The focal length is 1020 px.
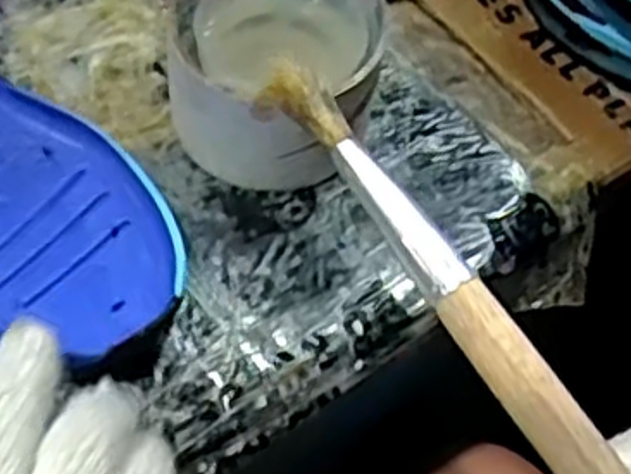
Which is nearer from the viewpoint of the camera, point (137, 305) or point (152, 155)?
point (137, 305)

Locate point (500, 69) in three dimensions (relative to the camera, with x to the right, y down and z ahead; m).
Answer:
(0.080, -0.072, 0.452)

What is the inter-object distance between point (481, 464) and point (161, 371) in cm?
26.7

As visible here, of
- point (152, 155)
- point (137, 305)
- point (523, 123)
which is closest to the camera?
point (137, 305)

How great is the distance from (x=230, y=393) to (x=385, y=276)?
74 millimetres

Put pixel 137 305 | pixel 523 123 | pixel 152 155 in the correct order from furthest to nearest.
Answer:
pixel 523 123, pixel 152 155, pixel 137 305

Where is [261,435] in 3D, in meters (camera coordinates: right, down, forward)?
(-0.019, 0.070, 0.353)

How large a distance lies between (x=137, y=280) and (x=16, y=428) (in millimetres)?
96

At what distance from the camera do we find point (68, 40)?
426mm

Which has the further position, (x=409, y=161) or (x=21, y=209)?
(x=409, y=161)

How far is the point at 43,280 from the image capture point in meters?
0.347

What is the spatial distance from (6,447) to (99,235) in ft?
0.391

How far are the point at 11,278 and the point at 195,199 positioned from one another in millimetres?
79

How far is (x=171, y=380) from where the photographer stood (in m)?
0.346

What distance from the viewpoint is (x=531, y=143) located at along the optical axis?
1.421 feet

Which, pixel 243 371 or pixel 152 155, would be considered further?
pixel 152 155

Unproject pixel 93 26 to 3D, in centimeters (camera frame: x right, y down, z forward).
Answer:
(-9.4, -8.9, 43.0)

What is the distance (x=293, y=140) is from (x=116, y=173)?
0.218 ft

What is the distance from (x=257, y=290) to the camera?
372mm

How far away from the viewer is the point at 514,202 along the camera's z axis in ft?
1.335

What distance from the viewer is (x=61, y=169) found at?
14.67 inches

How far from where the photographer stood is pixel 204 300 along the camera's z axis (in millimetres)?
365

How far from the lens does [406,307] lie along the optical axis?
0.378 metres
